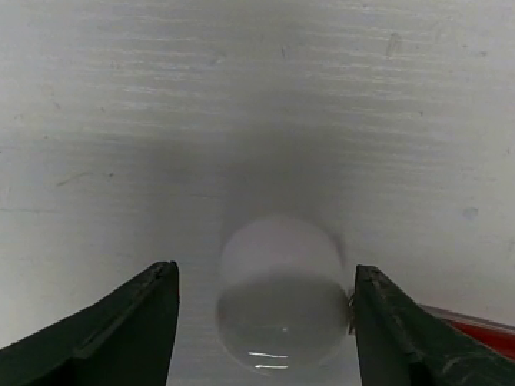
- how much left or right till im lined up with the little white jar at 281,293
- 0.005 m to the right.
- Depth of the little white jar at 281,293 from the viewer?
[a] 0.306 m
[b] 0.069 m
[c] 0.145 m
[d] 0.645 m
- [c] 0.145 m
